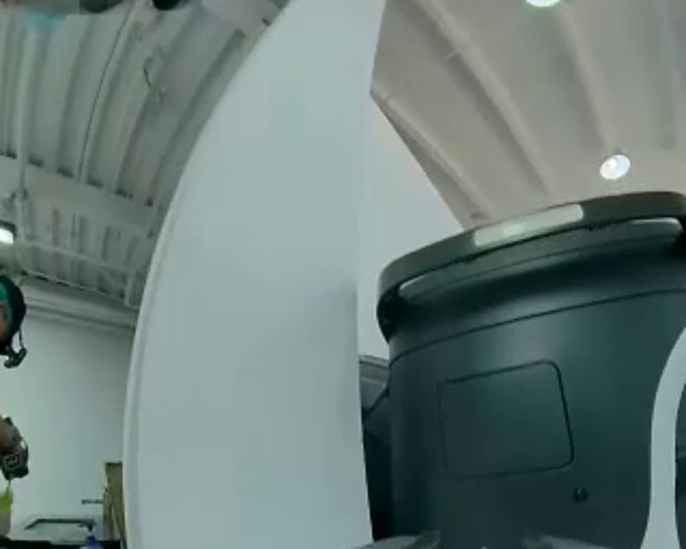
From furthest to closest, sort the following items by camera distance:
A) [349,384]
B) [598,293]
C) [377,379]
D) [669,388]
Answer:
[377,379]
[349,384]
[598,293]
[669,388]

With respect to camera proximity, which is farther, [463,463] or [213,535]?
[463,463]

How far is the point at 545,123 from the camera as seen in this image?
4.489 metres

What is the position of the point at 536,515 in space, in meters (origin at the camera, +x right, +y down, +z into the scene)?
(0.183, 0.245, 0.229)

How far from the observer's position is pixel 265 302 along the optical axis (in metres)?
0.382

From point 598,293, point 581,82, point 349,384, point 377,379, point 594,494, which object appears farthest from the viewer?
point 581,82

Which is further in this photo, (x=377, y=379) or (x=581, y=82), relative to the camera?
(x=581, y=82)

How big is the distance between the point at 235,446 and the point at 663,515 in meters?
0.348

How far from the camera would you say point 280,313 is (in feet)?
1.272

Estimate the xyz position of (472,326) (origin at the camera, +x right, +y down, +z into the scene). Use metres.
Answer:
(0.159, 0.061, 0.387)

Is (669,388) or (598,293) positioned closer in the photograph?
(669,388)

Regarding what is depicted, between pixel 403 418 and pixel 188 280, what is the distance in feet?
0.973

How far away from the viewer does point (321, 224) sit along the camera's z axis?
491 millimetres

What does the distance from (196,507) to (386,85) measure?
210.01 inches

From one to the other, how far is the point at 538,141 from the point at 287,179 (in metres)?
5.676

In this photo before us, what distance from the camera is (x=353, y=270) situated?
49.6 centimetres

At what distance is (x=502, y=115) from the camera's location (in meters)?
4.561

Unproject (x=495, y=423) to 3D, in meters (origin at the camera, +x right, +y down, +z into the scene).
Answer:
(0.163, 0.163, 0.308)

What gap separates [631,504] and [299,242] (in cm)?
49.5

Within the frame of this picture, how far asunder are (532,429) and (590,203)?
269 millimetres

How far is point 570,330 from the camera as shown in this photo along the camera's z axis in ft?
0.996

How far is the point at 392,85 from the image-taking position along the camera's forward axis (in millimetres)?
4668

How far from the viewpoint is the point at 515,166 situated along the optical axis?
17.048 ft
